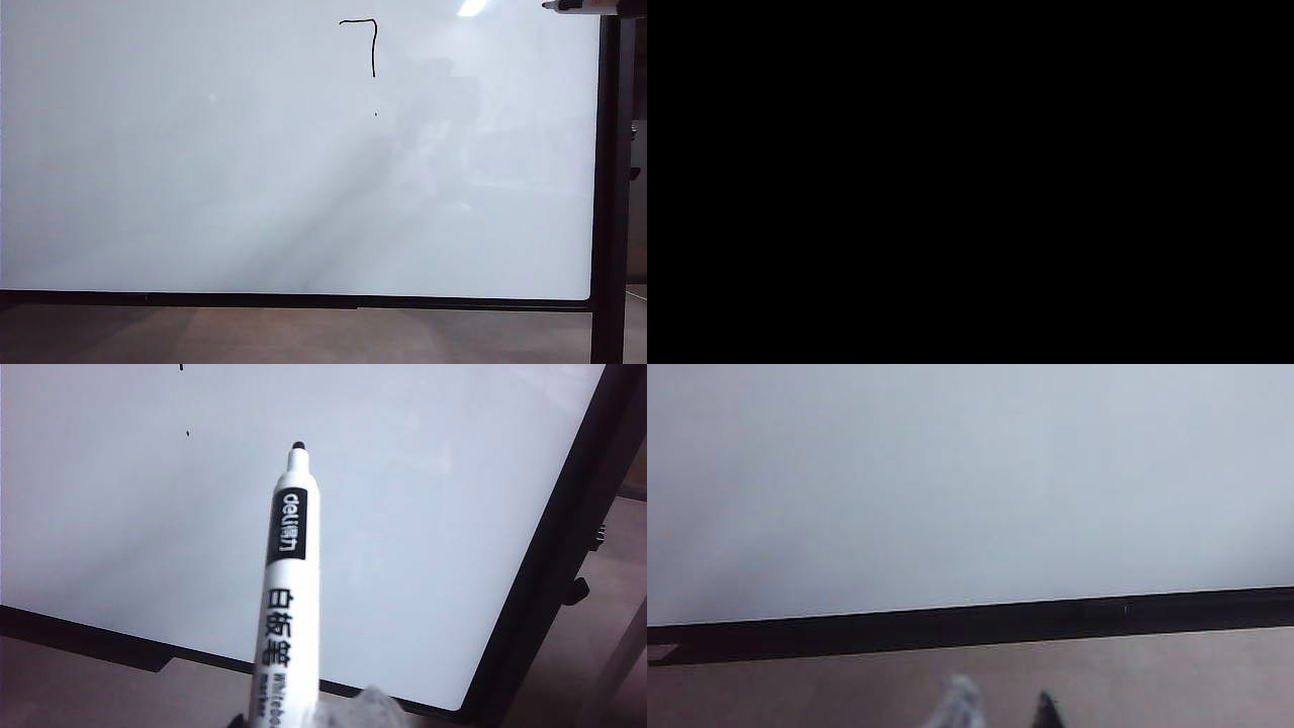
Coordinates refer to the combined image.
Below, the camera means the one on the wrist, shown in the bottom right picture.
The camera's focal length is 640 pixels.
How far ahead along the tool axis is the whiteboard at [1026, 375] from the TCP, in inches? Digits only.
11.9
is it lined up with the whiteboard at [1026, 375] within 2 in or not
nope
